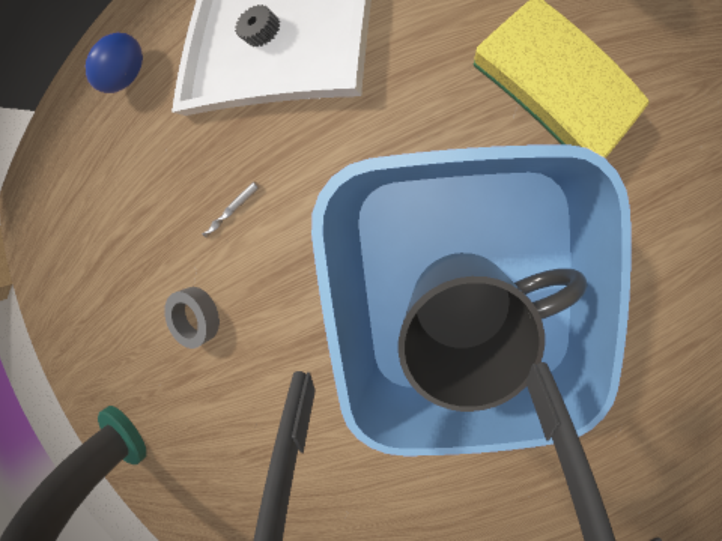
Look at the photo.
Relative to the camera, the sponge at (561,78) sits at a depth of 0.15 meters.
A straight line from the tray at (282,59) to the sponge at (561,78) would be 0.20 meters long.
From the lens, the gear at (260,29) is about 0.19 meters away.
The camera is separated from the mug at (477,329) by 0.21 meters.
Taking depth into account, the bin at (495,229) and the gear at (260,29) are 0.22 meters apart.
